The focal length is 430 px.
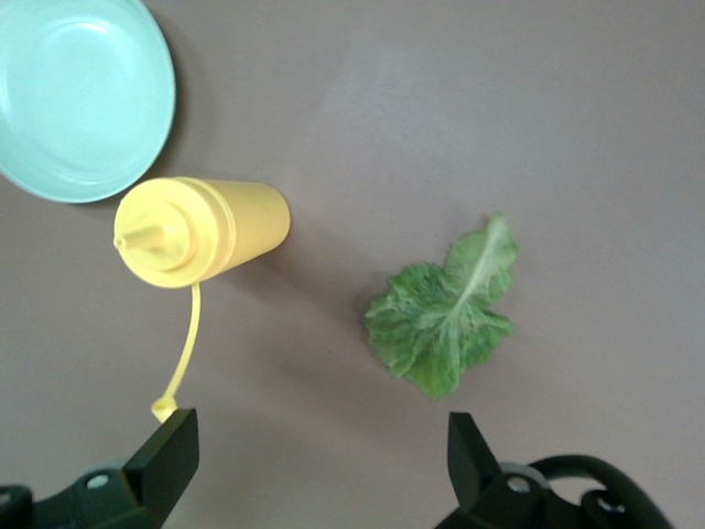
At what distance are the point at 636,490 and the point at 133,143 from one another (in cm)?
42.9

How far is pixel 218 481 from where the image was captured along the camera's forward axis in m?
0.448

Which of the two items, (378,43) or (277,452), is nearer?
(378,43)

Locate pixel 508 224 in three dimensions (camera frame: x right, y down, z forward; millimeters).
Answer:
(135, -37, 375)

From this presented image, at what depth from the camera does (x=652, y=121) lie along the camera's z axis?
0.348 metres

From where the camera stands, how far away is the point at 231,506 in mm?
452

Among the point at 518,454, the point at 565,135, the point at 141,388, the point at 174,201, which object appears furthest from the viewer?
the point at 141,388

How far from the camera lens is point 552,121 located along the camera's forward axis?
356 millimetres

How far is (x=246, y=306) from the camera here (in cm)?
41.2

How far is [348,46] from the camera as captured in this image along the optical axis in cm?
36.2

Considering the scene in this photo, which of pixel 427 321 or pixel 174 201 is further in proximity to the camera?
pixel 427 321

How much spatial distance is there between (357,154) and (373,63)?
0.078 meters

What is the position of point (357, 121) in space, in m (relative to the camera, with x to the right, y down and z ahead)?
(0.002, -0.126, 0.372)

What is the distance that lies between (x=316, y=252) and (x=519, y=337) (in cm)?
20.3

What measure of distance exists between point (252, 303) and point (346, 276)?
95 mm

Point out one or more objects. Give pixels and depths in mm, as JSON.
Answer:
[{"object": "leaf", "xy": [446, 315], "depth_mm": 378}]

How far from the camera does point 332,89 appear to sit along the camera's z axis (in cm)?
36.9

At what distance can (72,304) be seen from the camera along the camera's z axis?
1.416 feet
